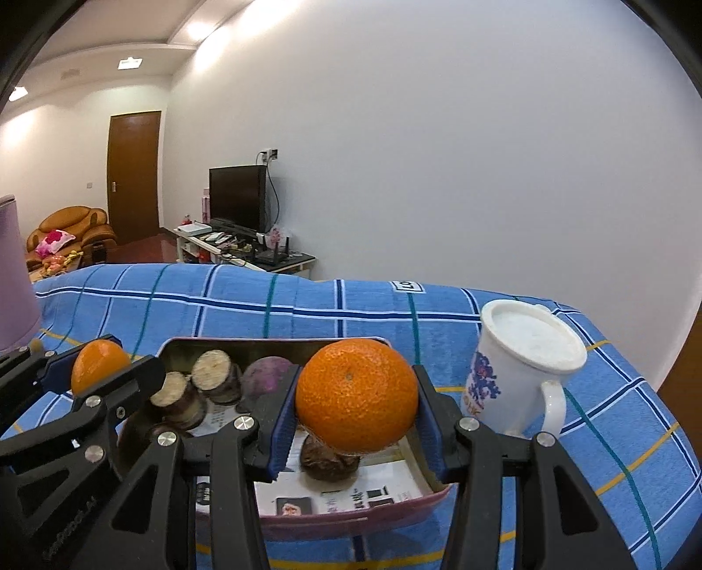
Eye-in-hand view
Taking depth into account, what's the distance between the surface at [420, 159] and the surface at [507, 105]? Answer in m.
0.468

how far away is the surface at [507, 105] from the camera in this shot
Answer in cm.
71.2

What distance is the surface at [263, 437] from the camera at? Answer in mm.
71

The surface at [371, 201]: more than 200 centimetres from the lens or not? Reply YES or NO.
NO

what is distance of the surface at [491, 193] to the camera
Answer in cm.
89.8

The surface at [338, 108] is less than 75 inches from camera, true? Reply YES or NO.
YES

